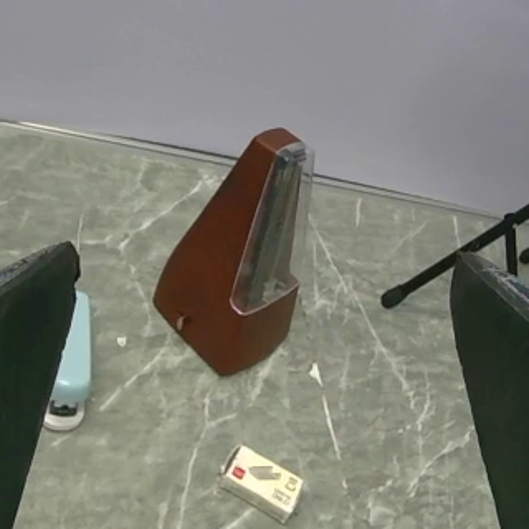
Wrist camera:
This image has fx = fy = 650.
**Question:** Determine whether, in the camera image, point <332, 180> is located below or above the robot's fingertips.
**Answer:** above

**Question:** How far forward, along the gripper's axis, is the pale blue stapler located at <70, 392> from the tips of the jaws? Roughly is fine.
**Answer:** 9 centimetres

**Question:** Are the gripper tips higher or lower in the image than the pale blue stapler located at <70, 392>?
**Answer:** higher

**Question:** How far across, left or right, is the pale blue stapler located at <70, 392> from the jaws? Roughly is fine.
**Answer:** left: 15 centimetres

